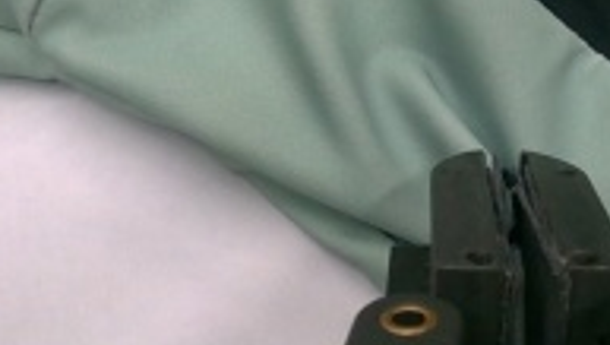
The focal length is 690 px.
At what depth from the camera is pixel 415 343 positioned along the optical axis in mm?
65

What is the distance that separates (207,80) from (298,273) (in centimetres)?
4.2

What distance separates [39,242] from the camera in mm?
135

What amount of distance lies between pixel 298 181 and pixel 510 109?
0.039m

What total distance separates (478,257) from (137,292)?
0.226ft

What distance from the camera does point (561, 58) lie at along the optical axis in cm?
12.5

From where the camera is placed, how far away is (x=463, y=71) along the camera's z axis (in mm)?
122

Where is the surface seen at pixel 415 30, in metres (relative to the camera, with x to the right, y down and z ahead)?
(0.021, -0.027, 0.129)

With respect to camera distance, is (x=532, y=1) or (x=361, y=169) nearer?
(x=361, y=169)

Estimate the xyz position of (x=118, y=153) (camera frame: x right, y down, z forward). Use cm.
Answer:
(-3.4, -0.4, 13.9)

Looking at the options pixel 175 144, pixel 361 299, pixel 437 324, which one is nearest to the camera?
pixel 437 324

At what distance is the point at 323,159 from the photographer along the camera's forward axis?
0.365ft

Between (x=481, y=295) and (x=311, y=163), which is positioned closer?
(x=481, y=295)

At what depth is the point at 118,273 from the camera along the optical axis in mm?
128

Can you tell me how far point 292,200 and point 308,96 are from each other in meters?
0.021

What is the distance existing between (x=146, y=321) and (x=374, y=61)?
0.059 metres

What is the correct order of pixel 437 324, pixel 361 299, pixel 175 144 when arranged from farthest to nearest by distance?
pixel 175 144, pixel 361 299, pixel 437 324

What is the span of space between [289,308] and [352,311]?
18mm

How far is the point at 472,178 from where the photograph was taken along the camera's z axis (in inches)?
3.68

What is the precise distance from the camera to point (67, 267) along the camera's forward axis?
13.1 cm

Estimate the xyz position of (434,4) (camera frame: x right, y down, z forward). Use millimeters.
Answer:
(25, -32, 130)

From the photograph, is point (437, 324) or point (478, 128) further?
point (478, 128)

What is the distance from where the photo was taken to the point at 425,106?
0.112 meters
